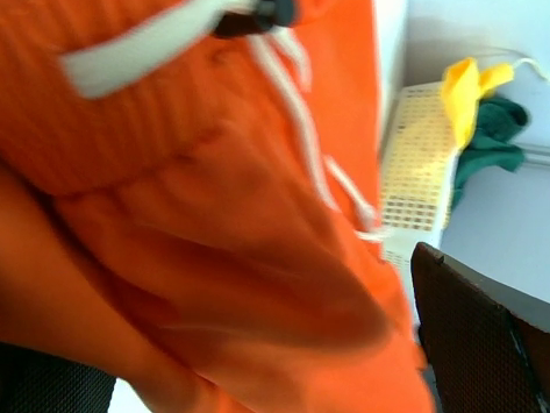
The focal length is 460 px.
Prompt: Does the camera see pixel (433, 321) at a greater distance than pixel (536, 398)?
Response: yes

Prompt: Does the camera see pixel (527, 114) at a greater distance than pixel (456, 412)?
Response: yes

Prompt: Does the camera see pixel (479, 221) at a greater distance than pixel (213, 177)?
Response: yes

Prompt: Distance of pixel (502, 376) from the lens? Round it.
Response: 0.09 metres

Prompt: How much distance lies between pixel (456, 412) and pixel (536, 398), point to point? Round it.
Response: 0.04 metres

